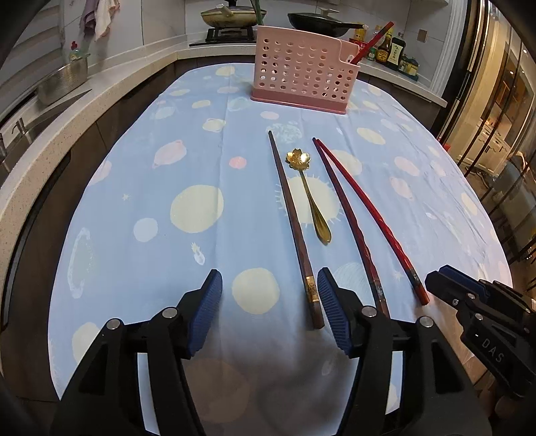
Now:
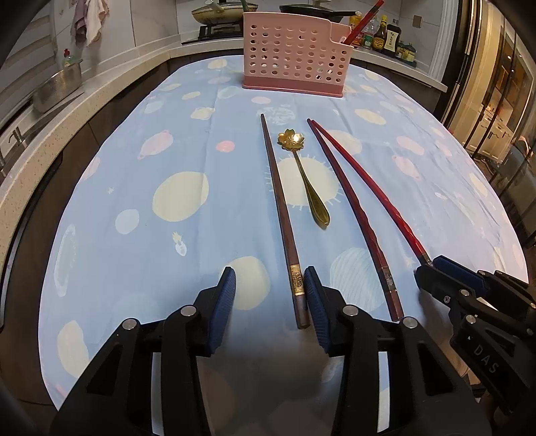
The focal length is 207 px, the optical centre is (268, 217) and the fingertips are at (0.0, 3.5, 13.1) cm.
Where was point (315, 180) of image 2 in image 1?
[319, 200]
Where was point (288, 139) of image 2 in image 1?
[295, 159]
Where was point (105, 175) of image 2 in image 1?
[117, 181]
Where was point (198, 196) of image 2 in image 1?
[214, 209]
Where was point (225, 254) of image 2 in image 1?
[241, 265]
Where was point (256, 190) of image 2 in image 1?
[268, 208]
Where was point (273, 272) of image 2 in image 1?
[283, 282]
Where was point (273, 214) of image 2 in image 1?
[286, 231]
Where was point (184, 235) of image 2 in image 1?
[202, 246]
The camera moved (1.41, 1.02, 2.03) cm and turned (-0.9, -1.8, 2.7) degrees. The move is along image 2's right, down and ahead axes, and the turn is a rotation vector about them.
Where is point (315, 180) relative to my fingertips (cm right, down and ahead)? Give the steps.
Match in image 1: (319, 200)
Lens distortion: small
Without the rotation = (319, 200) rotated by (0.9, 1.8, -2.7) degrees = (325, 194)
Disparity in y = 194 - 180 = 14 px
Pixels from centre = 194 - 217 = -23 px
Depth = (focal length · move down - pixels from centre · move ahead) / disparity = (207 · 1.02 - (-23) · 2.03) / 14 = (211.14 - (-46.69)) / 14 = 257.83 / 14 = 18.4 cm
Right of the camera ≈ 4.3 cm
Down from the camera ≈ -3.4 cm
Offset = (right, down, depth) - fingertips = (4.3, -3.4, 18.4) - (0.0, 3.5, 13.1) = (4.3, -6.9, 5.3) cm
If I closed now, would that point be between the fingertips? no
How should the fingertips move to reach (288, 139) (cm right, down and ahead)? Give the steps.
Match in image 1: (295, 159)
Lens distortion: too large to triangulate
Depth by eye ≈ 19.8 cm
Right of the camera ≈ 2.0 cm
Down from the camera ≈ -7.9 cm
Offset = (right, down, depth) - fingertips = (2.0, -7.9, 19.8) - (0.0, 3.5, 13.1) = (2.0, -11.4, 6.7) cm
If I closed now, would that point be between the fingertips? no
